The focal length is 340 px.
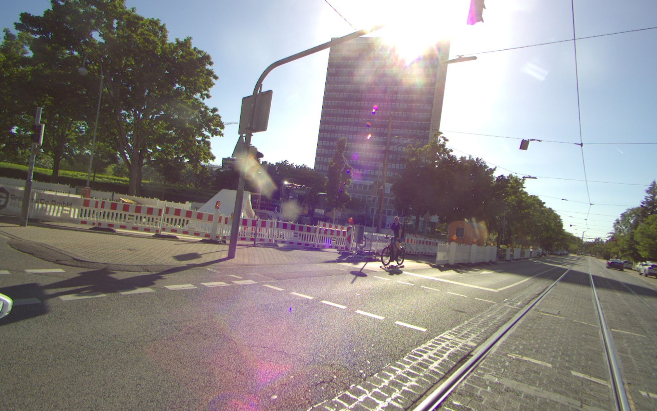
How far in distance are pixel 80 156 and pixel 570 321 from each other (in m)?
43.7

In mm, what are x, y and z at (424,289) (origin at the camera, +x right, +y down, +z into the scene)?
(2413, 1843, 8654)

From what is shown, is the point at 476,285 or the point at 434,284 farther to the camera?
the point at 476,285

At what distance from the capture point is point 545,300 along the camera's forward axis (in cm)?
979

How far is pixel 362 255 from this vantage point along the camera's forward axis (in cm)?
1381

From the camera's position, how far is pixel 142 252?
812cm

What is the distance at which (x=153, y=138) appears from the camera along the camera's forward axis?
2261 cm

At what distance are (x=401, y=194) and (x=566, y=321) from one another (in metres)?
23.8

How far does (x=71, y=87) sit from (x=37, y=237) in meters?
23.2

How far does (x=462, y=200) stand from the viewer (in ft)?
124

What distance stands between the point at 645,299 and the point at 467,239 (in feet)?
50.2

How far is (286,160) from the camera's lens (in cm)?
5771

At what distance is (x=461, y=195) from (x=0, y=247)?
37.0 m

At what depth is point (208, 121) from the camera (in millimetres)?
22100

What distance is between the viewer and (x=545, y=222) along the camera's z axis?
67549 millimetres

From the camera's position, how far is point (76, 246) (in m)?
7.73

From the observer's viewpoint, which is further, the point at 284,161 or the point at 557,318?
the point at 284,161

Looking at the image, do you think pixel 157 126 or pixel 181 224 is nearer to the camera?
pixel 181 224

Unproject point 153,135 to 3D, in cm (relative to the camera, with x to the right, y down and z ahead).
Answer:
(-1257, -546, 2409)

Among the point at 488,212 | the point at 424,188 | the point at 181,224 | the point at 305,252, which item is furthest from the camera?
the point at 488,212

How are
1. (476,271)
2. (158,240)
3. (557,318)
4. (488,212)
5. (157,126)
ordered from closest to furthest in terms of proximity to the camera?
(557,318)
(158,240)
(476,271)
(157,126)
(488,212)

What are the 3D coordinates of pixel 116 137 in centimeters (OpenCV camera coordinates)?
(-1574, -544, 2490)

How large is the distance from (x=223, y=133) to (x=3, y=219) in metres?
15.3
